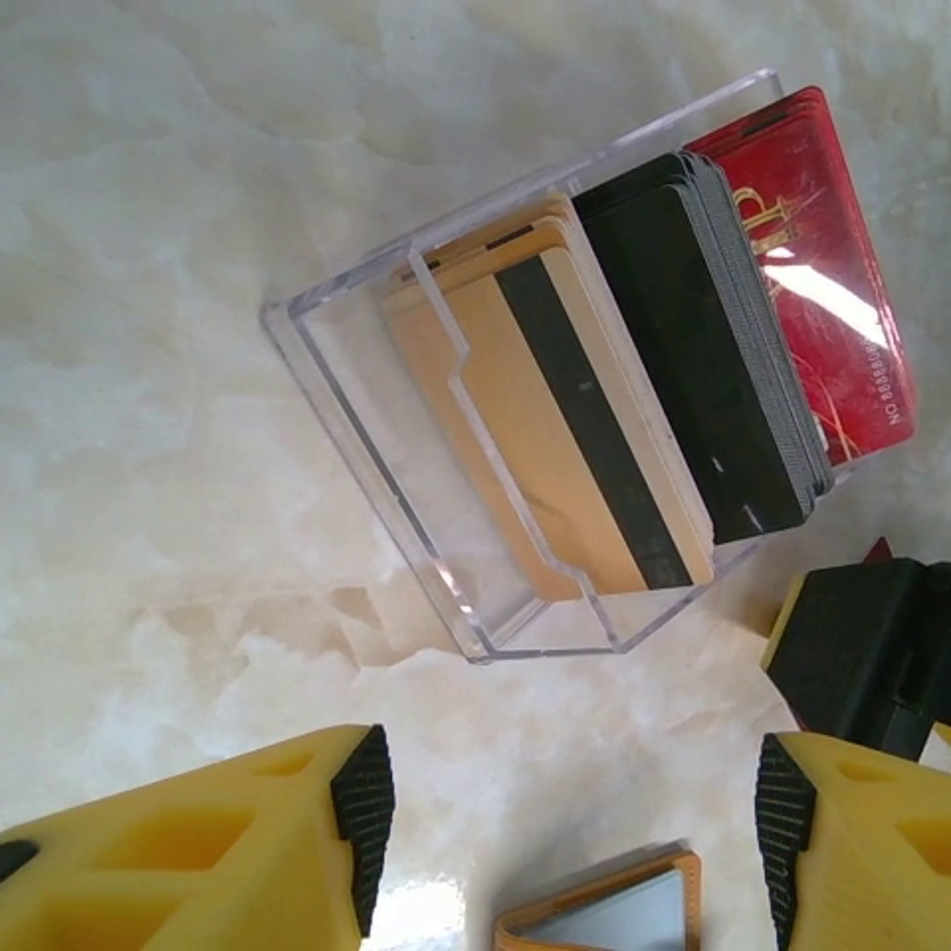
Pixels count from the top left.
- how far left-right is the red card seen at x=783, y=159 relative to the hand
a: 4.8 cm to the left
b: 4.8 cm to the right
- b
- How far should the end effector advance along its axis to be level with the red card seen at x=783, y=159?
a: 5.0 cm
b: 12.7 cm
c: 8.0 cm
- b
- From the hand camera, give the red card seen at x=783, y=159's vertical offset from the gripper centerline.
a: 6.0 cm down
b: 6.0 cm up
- b
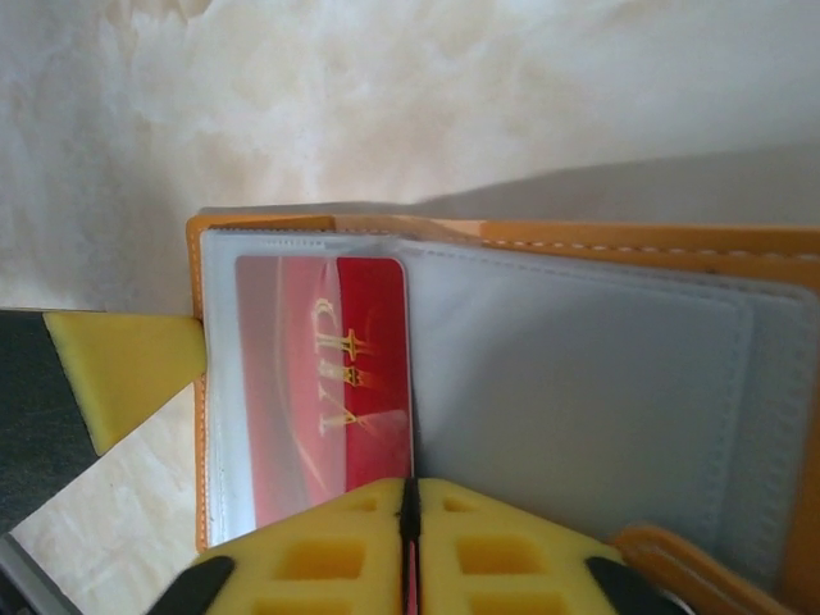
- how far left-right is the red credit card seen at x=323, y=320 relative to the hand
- 1.9 cm to the left
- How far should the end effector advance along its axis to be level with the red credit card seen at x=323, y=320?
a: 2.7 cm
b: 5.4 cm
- a
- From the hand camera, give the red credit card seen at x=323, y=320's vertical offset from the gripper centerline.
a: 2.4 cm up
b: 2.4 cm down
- a
